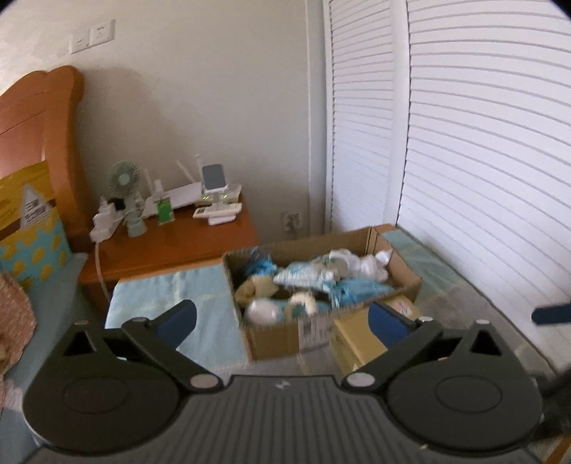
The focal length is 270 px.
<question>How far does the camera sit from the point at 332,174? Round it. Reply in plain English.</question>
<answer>Its depth is about 95 centimetres.</answer>
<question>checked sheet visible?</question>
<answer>No</answer>
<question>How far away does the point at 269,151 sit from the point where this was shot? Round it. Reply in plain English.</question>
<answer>Looks like 92 centimetres.</answer>
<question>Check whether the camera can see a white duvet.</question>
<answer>No</answer>
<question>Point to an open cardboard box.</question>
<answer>282,339</answer>
